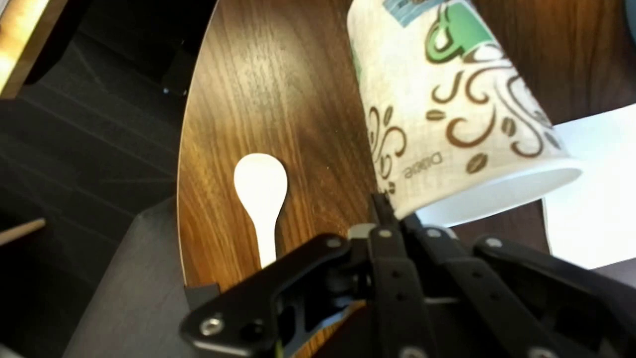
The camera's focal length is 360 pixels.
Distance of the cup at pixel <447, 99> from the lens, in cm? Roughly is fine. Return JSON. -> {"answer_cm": 14}
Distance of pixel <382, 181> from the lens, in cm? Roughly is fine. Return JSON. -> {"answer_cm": 16}
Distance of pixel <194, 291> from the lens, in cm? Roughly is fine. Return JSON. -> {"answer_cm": 29}
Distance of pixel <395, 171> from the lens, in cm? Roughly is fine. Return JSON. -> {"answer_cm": 15}
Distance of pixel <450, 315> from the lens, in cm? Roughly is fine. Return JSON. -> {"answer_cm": 9}
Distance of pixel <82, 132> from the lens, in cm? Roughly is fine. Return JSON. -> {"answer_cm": 129}
